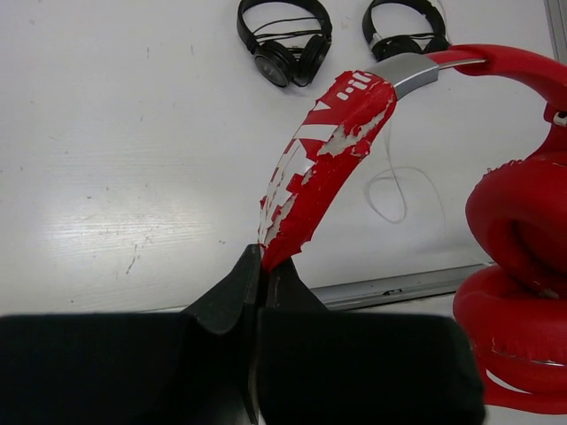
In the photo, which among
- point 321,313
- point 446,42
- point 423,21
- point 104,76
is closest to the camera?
point 321,313

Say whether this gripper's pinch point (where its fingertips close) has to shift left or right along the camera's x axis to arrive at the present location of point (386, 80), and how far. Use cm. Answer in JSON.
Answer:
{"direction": "right", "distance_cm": 3.6}

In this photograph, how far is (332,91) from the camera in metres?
0.105

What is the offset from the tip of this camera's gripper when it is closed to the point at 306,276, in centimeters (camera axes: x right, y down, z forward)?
(4.0, 7.6, 38.2)

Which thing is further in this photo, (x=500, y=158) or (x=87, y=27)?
(x=500, y=158)

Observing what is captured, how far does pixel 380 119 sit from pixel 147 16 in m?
0.547

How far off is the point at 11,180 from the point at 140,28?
27.8cm

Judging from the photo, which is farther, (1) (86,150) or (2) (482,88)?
(2) (482,88)

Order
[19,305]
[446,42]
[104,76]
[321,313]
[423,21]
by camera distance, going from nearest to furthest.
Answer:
[321,313] < [19,305] < [104,76] < [446,42] < [423,21]

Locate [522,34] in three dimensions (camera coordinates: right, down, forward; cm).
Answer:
(48.2, -36.7, 69.6)

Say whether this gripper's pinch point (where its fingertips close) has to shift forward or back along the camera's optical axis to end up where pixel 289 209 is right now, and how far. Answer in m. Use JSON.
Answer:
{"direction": "back", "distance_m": 0.042}

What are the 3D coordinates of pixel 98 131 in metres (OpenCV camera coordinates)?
(-0.257, -0.117, 0.480)

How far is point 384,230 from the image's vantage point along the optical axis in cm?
57.2

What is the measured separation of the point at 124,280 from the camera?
1.535ft

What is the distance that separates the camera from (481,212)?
6.62 inches

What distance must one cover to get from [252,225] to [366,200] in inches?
7.59

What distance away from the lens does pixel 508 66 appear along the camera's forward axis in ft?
0.370

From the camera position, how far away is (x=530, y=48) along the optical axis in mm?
696

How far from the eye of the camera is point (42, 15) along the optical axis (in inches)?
18.93

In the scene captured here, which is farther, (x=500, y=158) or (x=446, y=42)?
(x=500, y=158)

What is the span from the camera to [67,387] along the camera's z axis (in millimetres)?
30

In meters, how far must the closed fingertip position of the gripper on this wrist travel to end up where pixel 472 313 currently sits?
0.112

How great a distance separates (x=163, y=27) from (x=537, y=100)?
709mm

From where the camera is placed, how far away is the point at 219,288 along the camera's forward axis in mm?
97

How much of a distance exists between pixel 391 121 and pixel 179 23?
0.375m

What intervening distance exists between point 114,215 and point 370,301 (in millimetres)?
402

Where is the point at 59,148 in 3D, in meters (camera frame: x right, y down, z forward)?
(-0.302, -0.091, 0.466)
